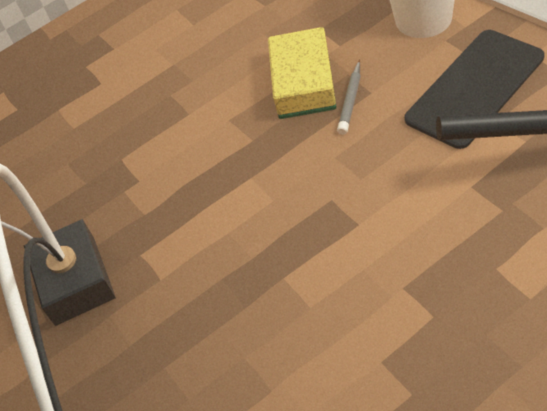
The estimated distance from the sponge at <301, 73> to the phone at <476, 82> is 7.0 in.
From the viewpoint of this photo, the phone at <476, 82> is 34.6 in away.
Of the pen at <350, 100> and the surface at <42, 365>, the camera is closer to the surface at <42, 365>.
In the real scene, the surface at <474, 122> and the pen at <350, 100> are separated by 6.4 in, point to point.
From where the picture was taken, the sponge at <301, 73> is about 35.3 in away.
Looking at the surface at <48, 378> and the surface at <181, 336>, the camera sits closer to the surface at <48, 378>.
The surface at <317, 125> is at a depth of 35.2 in.
